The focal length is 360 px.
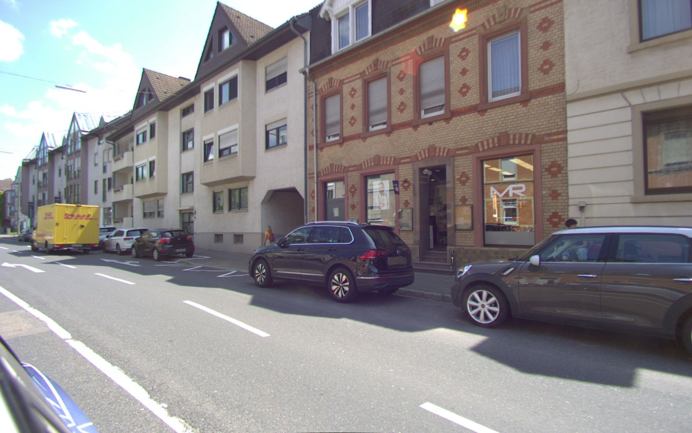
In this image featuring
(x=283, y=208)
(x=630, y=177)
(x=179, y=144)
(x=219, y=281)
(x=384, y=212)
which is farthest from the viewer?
(x=179, y=144)

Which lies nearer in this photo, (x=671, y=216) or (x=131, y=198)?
(x=671, y=216)

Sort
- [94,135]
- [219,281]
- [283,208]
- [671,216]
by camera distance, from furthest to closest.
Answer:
1. [94,135]
2. [283,208]
3. [219,281]
4. [671,216]

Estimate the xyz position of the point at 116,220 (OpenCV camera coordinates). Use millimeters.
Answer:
(-21202, 469, 34074)

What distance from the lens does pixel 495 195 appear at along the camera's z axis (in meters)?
10.0

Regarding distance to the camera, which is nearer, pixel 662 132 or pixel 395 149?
pixel 662 132

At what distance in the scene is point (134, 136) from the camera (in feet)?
101

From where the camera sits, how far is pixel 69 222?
63.9ft

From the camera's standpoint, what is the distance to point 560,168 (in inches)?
345

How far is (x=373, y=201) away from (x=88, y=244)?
17.1 meters

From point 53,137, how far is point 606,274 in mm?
61278

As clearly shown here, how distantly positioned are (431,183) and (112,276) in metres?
11.5

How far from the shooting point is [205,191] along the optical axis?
2082 cm

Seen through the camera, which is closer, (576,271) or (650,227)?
(576,271)

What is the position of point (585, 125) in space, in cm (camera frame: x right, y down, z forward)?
(574, -204, 844)

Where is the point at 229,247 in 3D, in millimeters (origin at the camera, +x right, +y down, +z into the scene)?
(-6022, 1697, 19496)

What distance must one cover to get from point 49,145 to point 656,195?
5966cm

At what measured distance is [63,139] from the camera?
48609mm

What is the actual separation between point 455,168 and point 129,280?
10791 millimetres

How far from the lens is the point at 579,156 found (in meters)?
8.49

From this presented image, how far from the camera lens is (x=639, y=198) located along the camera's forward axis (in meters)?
7.75

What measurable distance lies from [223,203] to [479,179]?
47.1 ft

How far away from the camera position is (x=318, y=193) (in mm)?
14594
